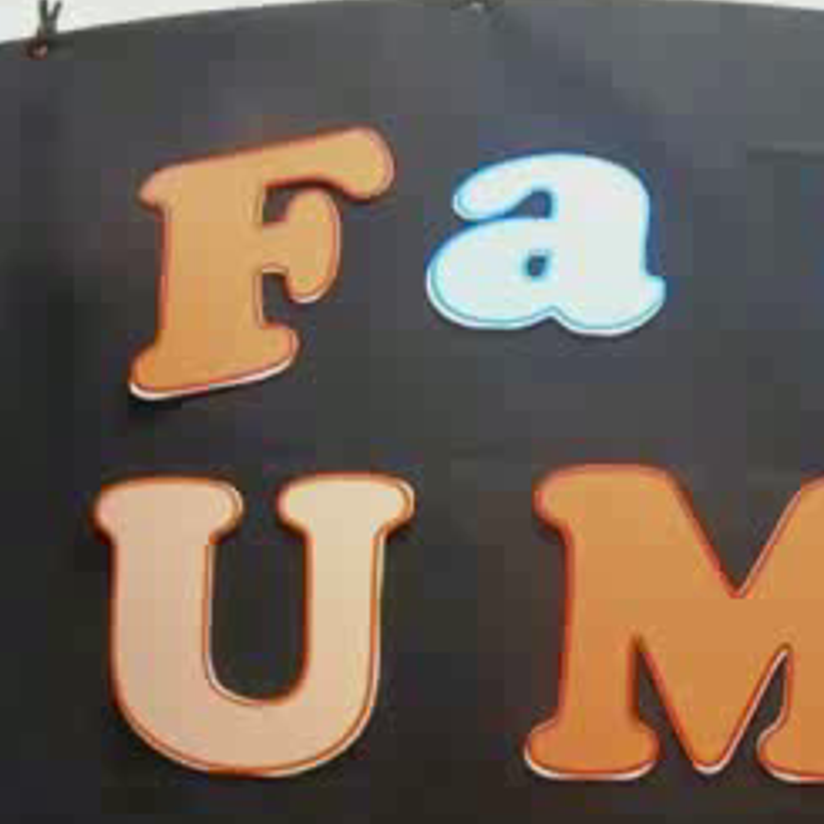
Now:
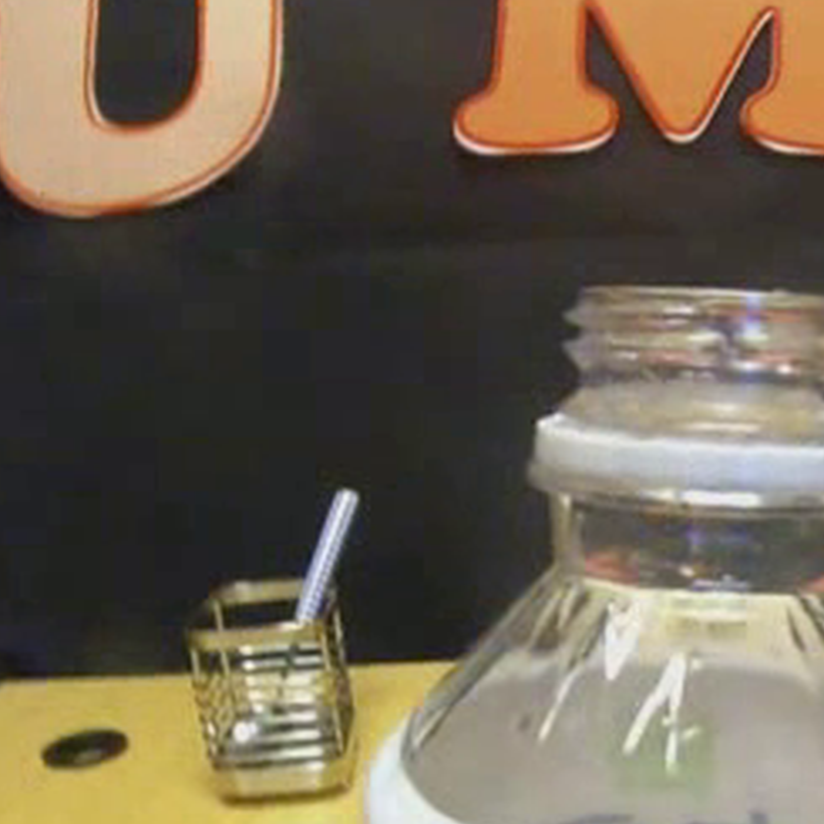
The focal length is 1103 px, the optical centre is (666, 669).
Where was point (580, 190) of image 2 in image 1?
[624, 808]
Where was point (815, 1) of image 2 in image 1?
[822, 635]
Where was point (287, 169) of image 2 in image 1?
[380, 760]
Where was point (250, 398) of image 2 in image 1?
out of view
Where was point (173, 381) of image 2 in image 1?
out of view
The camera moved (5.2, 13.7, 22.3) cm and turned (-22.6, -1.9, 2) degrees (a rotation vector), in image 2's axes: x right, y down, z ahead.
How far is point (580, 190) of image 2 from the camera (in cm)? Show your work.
Same point in image 1: (624, 808)
Lens distortion: too large to triangulate
Estimated depth ≈ 69.9 cm
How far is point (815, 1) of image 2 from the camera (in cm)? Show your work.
Same point in image 1: (822, 635)
Lens distortion: too large to triangulate
Estimated depth ≈ 66.1 cm
